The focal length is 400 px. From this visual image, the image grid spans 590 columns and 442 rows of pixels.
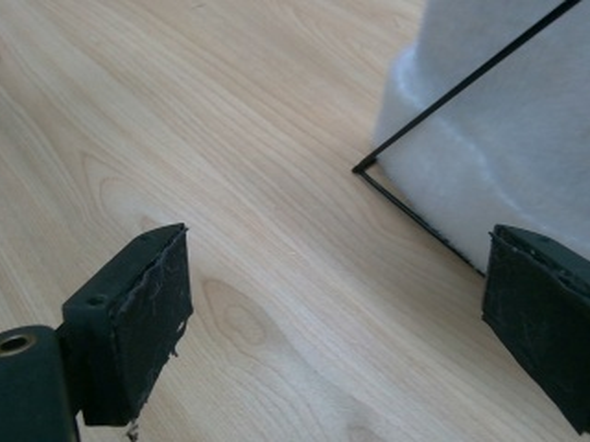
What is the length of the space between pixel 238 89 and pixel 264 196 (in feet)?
0.348

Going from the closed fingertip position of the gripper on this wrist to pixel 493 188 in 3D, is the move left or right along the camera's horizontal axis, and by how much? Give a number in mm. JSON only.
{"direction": "right", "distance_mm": 74}

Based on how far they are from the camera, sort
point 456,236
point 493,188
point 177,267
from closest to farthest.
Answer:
point 177,267 → point 493,188 → point 456,236

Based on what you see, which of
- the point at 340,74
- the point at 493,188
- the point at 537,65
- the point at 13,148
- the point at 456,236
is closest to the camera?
the point at 537,65

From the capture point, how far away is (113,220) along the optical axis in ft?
0.753

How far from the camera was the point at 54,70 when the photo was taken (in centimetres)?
31.2

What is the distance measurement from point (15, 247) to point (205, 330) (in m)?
0.118

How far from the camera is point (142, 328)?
0.073 metres

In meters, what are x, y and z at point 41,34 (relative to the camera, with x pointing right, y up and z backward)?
(-0.216, 0.160, -0.343)

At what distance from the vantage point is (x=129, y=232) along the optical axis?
225mm

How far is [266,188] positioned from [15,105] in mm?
197

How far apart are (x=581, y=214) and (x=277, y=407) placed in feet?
0.476

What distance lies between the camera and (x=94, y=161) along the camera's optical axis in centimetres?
25.6

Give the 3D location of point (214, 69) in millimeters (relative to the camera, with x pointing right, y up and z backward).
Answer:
(-63, 120, -317)

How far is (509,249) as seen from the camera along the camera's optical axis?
0.270 feet

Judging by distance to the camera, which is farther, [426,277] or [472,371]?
[426,277]

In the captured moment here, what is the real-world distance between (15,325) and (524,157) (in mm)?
242

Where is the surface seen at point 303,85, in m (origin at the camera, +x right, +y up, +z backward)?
(0.006, 0.104, -0.306)

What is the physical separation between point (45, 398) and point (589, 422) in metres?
0.083

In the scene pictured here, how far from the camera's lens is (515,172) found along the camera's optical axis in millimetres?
164

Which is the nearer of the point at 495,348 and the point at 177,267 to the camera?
the point at 177,267

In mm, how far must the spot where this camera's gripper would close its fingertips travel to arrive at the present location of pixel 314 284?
99

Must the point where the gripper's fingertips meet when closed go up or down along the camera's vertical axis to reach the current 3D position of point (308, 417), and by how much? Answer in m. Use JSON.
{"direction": "down", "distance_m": 0.077}

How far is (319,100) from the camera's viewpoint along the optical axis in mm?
295

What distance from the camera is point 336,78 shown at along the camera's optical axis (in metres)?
0.312

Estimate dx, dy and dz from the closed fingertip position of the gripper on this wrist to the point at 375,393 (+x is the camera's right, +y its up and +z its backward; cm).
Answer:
(2.5, -7.0, -6.4)

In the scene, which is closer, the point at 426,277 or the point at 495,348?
the point at 495,348
